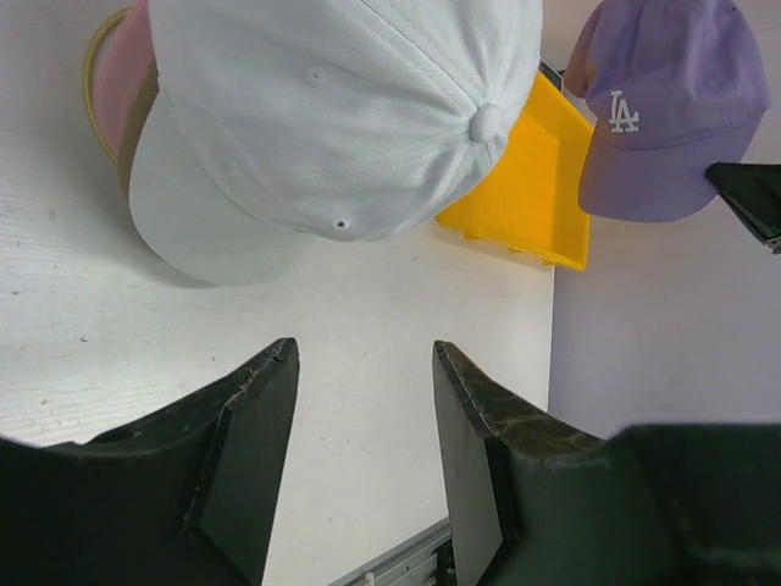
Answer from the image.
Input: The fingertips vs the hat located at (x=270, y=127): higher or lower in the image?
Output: In the image, the fingertips appear lower than the hat located at (x=270, y=127).
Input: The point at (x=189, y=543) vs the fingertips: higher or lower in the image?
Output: The point at (x=189, y=543) is lower in the image.
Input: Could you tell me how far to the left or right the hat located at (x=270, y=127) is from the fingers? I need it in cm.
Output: For the hat located at (x=270, y=127): 3.8 centimetres left.
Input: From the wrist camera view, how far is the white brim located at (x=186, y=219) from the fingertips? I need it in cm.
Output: Something like 18.2 centimetres.
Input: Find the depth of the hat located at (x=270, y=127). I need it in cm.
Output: Roughly 18.5 centimetres from the viewpoint.
